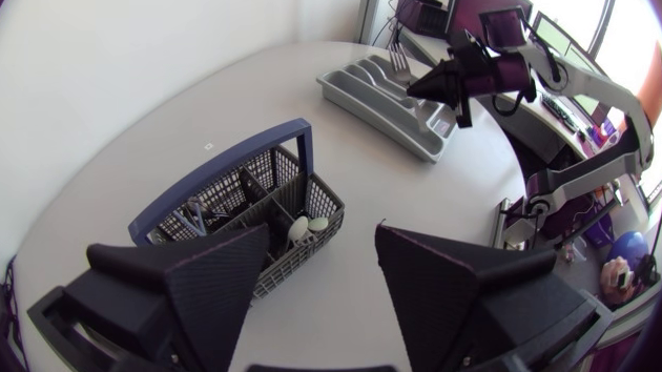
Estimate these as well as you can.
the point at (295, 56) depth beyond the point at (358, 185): 27.7cm
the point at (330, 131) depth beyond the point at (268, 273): 28.4cm
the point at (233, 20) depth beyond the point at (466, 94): 29.7cm
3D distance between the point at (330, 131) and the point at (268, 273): 36.7cm
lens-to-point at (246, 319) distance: 29.7cm
